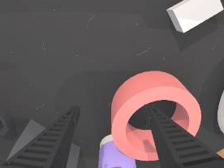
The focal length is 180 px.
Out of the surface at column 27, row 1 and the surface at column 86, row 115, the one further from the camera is the surface at column 86, row 115.
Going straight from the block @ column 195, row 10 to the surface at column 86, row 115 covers 0.192 m.
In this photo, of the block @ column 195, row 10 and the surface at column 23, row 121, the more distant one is the surface at column 23, row 121.
